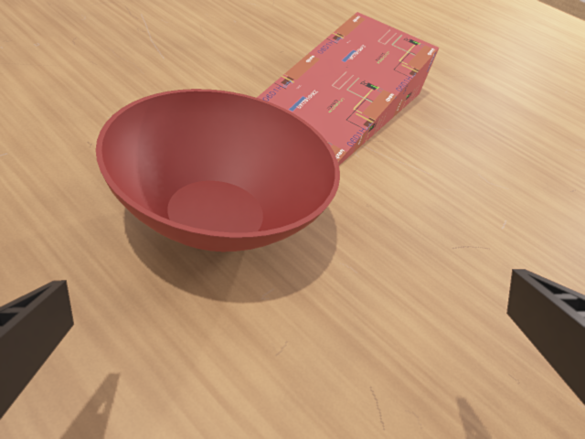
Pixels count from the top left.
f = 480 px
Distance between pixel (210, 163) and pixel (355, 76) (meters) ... 0.118
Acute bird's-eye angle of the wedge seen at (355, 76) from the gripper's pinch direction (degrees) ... 56
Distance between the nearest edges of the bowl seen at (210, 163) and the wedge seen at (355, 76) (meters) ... 0.028
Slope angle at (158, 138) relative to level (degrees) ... 52
